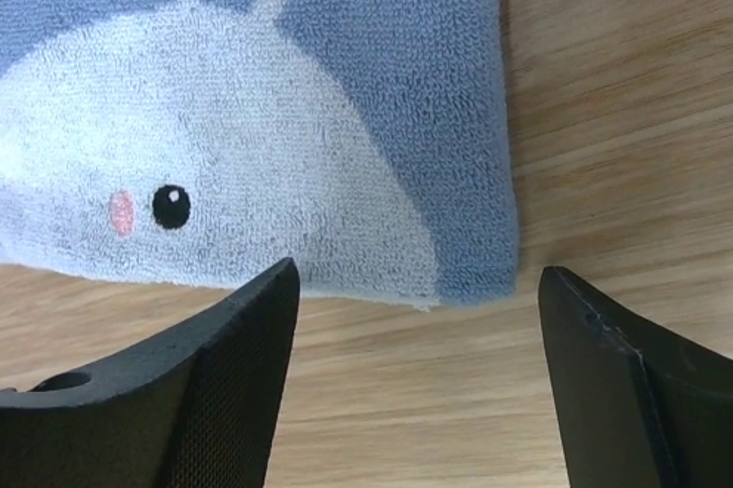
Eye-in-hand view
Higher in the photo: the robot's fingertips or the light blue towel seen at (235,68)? The light blue towel seen at (235,68)
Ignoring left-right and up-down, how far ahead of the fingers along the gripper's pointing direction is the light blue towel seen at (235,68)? 38 mm
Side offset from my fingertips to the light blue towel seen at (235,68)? Left 47 mm
